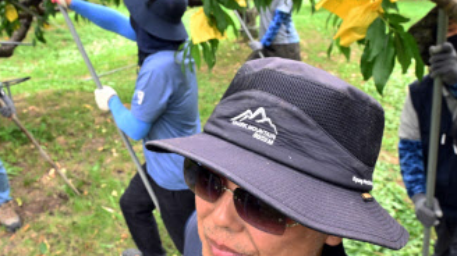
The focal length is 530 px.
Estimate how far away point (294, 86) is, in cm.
58.2
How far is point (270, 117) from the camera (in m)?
0.577
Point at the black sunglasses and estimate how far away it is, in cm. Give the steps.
Pixel: (240, 199)
Opposite edges: (186, 170), (287, 228)
Size in pixels = √((287 - 186)² + (228 - 170)²) = 116 px
Physical size ≈ 12.9 cm
Depth = focal length · physical size / size in pixels = 530 · 12.9 / 116 = 58.9 cm
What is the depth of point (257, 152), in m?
0.573
